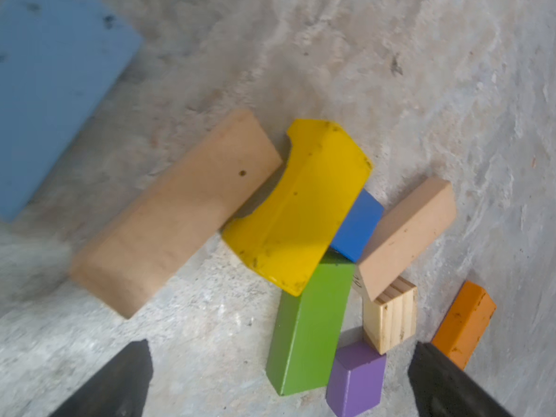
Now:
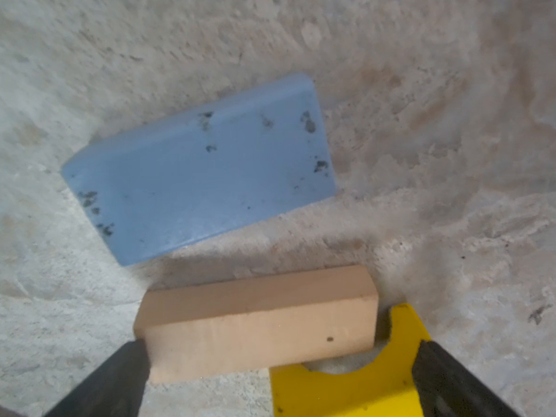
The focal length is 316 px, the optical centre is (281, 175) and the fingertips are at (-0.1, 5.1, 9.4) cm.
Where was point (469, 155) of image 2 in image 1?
out of view
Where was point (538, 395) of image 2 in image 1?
[449, 131]
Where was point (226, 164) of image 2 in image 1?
[29, 64]
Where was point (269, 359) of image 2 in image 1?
[209, 223]
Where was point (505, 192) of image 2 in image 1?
out of view
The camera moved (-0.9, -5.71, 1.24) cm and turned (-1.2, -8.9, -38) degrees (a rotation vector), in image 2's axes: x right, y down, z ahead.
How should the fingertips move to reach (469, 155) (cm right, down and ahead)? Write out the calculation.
Match in image 1: out of view, so can't triangulate
Depth by eye ≈ 10.1 cm
Right of the camera = (x − centre x) × depth / focal length = (469 − 281) × 10.1 / 316 = 6.0 cm
Down from the camera = (y − centre y) × depth / focal length = (155 − 175) × 10.1 / 316 = -0.6 cm
Offset = (right, down, depth) − fingertips = (6.0, -0.6, 10.1) − (-0.1, 5.1, 9.4) = (6.1, -5.7, 0.7) cm
Between the fingers? no
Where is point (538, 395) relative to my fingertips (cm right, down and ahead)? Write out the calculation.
Match in image 1: (449, 131)
Lens distortion: small, but non-square pixels can throw off triangulation
Depth by eye ≈ 16.4 cm
Right of the camera ≈ 13.5 cm
Down from the camera ≈ 10.6 cm
Offset = (right, down, depth) − fingertips = (13.5, 10.6, 16.4) − (-0.1, 5.1, 9.4) = (13.6, 5.5, 7.0) cm
Between the fingers? no
